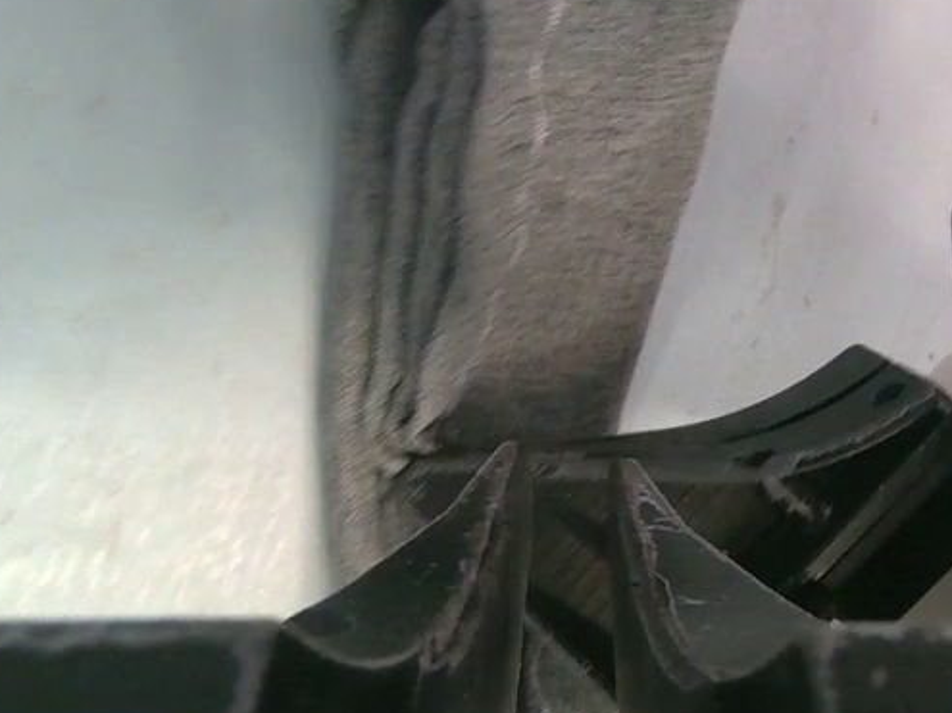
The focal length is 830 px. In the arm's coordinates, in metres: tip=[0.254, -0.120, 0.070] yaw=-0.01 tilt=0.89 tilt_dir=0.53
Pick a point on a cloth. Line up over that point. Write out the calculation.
Cloth: pixel (533, 20)
Spot straight below the gripper: (426, 399)
Error right in the image ~ 0.017 m
Error up in the image ~ 0.073 m
Image right, in the arm's axes = (cos(yaw), sin(yaw)) = (cos(-0.01), sin(-0.01)) = (1.000, -0.010)
Image up, in the arm's axes = (-sin(yaw), cos(yaw)) = (0.010, 1.000)
Move = error right * image right + error up * image up = 0.017 * (1.000, -0.010) + 0.073 * (0.010, 1.000) = (0.018, 0.073) m
Target = tip + move = (0.254, -0.120) + (0.018, 0.073) = (0.272, -0.047) m
Distance to move = sqrt(0.018**2 + 0.073**2) = 0.075 m
Lined up to begin with (within 0.02 m)? 0.075 >= 0.02, so no
